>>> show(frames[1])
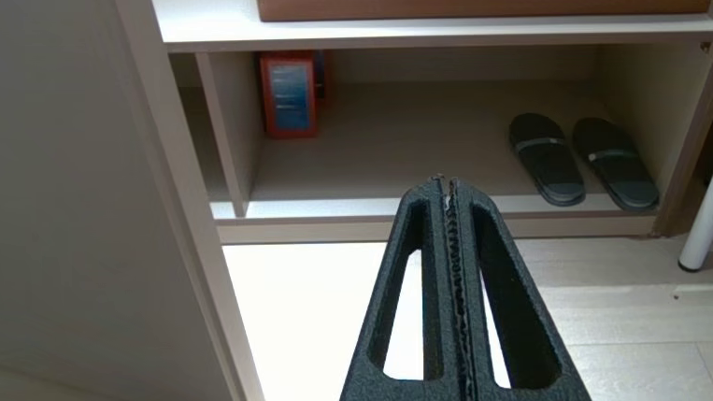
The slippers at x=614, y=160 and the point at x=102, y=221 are ninety-three centimetres apart.
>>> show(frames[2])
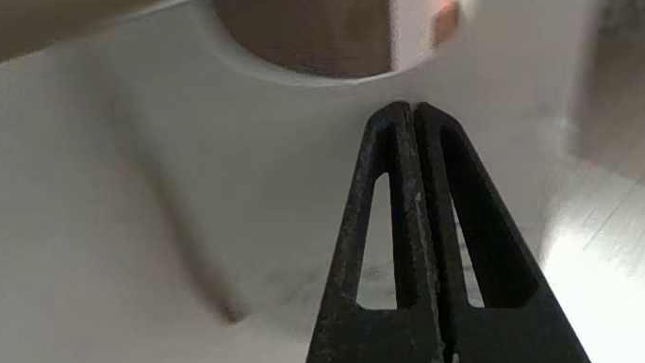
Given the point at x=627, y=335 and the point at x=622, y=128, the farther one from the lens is the point at x=622, y=128.
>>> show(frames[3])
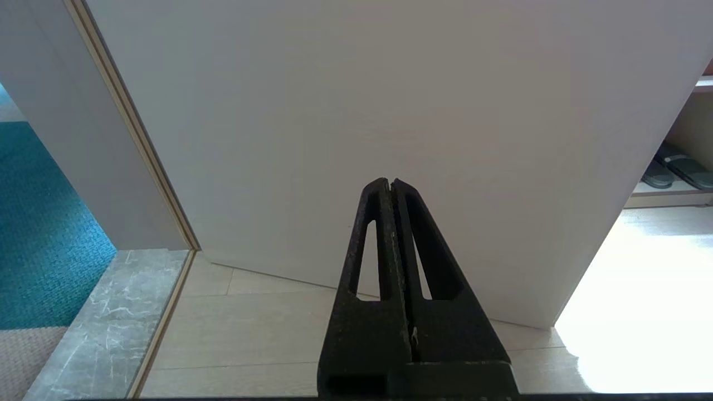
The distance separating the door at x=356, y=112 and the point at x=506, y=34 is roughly twenty-five centimetres.
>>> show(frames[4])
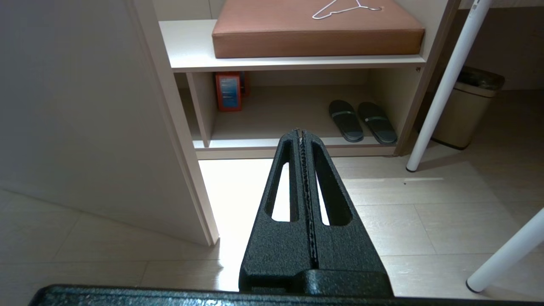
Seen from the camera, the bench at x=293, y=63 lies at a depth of eighty-nine centimetres.
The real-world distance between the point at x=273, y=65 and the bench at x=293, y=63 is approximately seven centimetres.
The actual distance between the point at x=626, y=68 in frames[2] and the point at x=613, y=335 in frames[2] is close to eighty-six centimetres.
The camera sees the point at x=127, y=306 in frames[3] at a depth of ninety-four centimetres.
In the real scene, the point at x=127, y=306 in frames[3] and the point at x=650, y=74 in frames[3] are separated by one hundred eighteen centimetres, point to point.
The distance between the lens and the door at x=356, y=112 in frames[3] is sixty-two centimetres.
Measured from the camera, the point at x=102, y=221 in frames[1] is sixty-four centimetres away.
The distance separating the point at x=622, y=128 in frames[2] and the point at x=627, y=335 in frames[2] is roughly fifty-eight centimetres.
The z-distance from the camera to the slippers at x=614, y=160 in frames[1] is one hundred fifteen centimetres.
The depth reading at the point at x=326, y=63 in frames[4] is eighty-nine centimetres.
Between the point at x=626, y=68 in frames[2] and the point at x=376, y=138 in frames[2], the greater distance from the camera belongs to the point at x=626, y=68 in frames[2].
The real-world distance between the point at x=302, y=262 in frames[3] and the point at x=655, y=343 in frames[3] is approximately eighty-six centimetres.
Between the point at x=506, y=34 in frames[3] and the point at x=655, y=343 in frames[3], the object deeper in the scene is the point at x=655, y=343 in frames[3].
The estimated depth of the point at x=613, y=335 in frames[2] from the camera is one hundred ten centimetres.
